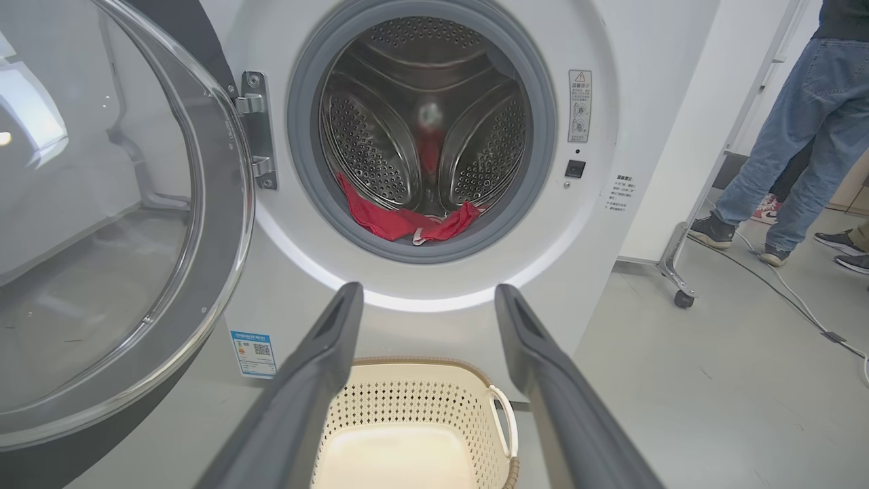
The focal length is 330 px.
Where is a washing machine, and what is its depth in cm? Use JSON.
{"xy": [149, 223], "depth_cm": 27.1}
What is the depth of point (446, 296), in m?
0.505
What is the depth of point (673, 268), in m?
1.120
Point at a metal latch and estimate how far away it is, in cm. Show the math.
Pixel: (252, 104)
Endpoints: (247, 71), (261, 188)
Span in pixels = √((261 − 247)² + (188 − 71)²) = 118 px
True span ≈ 13.6 cm
Distance = focal length × true span ÷ span in pixels = 330 × 13.6 ÷ 118 = 38.0 cm
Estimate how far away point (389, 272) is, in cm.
49.3
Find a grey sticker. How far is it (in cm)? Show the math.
Pixel: (580, 75)
Endpoints: (579, 142), (580, 70)
Span in pixels = √((580 − 579)² + (142 − 70)²) = 72 px
True span ≈ 7.8 cm
Distance = focal length × true span ÷ span in pixels = 330 × 7.8 ÷ 72 = 35.8 cm
